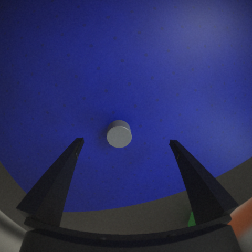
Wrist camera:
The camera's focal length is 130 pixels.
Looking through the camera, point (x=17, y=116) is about 16.5cm away.
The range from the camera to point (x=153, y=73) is 15.7cm.
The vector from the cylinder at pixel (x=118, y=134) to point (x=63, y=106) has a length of 8.5cm.
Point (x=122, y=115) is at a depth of 17.9cm.
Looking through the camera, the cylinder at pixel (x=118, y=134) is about 16.7cm away.
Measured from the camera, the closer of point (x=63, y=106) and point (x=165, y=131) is point (x=63, y=106).
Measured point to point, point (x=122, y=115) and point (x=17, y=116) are 17.5cm apart.
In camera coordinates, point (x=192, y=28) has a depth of 13.1cm.
